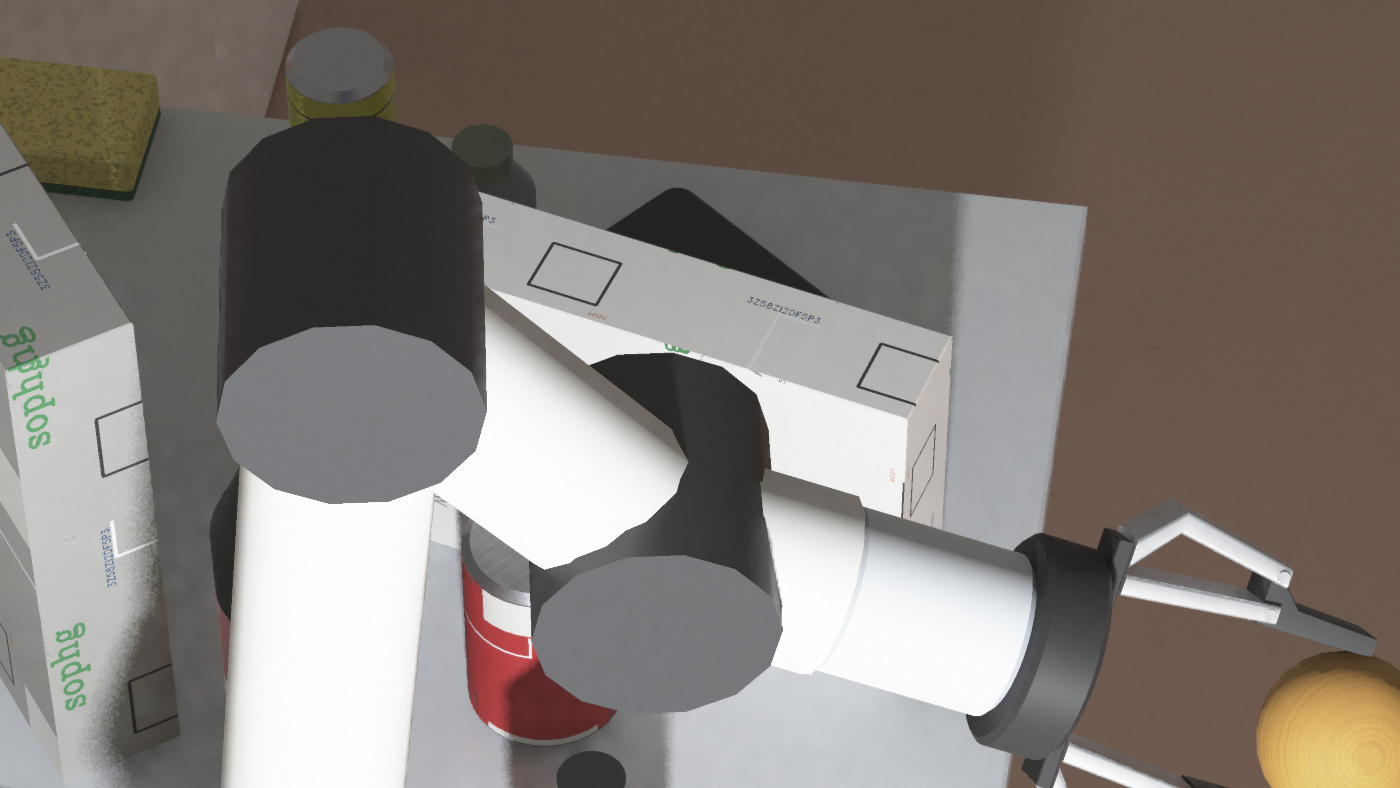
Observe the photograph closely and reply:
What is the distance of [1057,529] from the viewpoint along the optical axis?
3572mm

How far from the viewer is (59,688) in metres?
2.378

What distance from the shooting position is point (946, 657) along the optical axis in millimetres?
1907

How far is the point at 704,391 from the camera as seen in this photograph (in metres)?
1.903

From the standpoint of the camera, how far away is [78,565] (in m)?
2.326

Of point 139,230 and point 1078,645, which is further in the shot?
point 139,230

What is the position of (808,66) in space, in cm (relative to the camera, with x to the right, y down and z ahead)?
(8.1, -24.3, 387.6)

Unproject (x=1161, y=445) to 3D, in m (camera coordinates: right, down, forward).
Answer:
(0.320, 0.036, 3.624)

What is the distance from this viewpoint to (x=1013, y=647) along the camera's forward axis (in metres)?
1.910

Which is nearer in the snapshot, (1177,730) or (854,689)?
(854,689)

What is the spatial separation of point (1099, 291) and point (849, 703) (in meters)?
1.298

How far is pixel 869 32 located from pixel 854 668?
2025 mm

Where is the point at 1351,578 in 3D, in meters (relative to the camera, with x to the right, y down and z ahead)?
(0.442, 0.125, 3.543)

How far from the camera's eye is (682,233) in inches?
104.55

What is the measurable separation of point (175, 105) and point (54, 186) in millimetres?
996

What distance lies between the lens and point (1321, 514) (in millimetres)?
3581

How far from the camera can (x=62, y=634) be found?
235.3 cm

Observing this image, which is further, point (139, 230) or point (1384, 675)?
point (139, 230)

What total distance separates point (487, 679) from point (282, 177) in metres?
0.686

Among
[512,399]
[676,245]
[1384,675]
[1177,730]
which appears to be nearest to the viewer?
[512,399]

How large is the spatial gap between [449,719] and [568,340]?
0.201 m

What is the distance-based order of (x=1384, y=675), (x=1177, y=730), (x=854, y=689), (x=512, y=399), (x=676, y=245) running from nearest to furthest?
(x=512, y=399) < (x=1384, y=675) < (x=854, y=689) < (x=676, y=245) < (x=1177, y=730)

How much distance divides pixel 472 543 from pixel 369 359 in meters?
0.663
